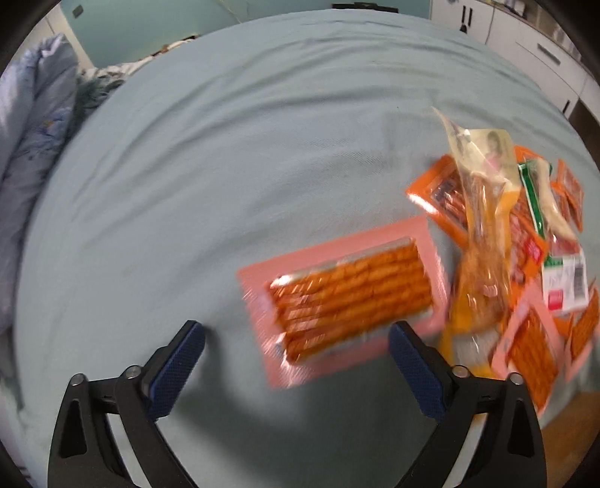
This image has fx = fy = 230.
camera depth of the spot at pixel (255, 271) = 4.6 in
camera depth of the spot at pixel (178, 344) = 3.3 in
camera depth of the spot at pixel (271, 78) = 7.4 in
